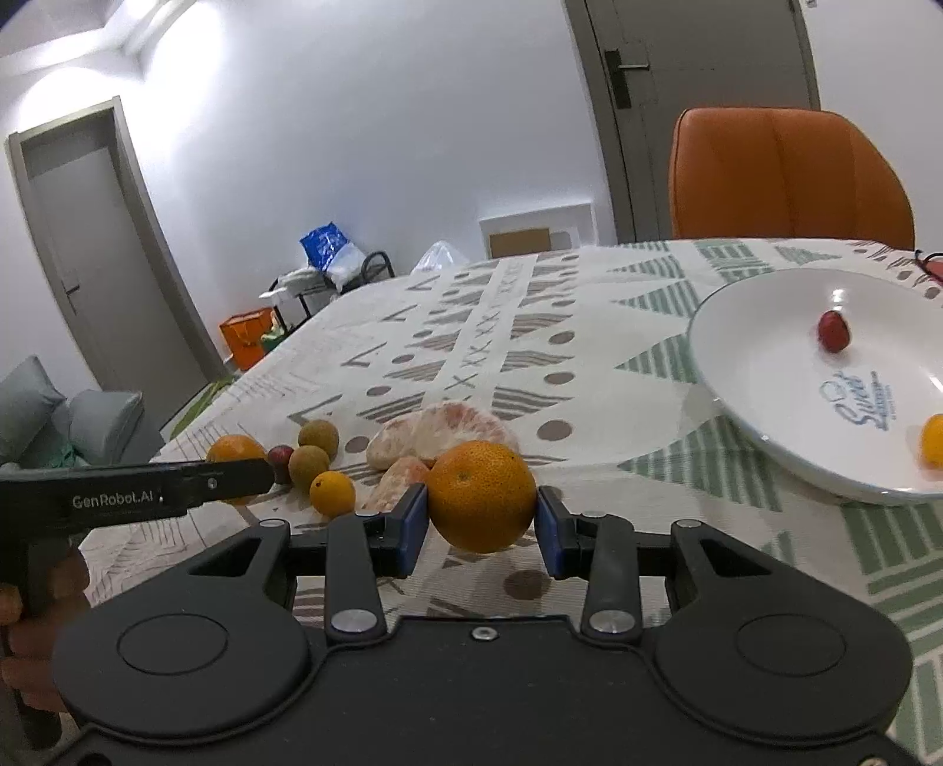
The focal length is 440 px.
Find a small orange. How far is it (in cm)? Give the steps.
Position in the image: (482, 490)
Edge pixels: (477, 440), (487, 552)
Span in pixels = sqrt((487 - 477)**2 + (552 - 440)**2) = 112 px
Real span ~ 3.4 cm
Distance from the camera = focal length * real span / span in pixels = 440 * 3.4 / 112 = 13.4 cm
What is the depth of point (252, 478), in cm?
17.8
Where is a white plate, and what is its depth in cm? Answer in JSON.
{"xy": [843, 418], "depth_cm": 17.2}
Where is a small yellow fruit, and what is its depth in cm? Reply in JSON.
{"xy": [332, 490], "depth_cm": 21.5}
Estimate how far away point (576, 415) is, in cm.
23.9
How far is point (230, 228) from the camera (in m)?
2.056
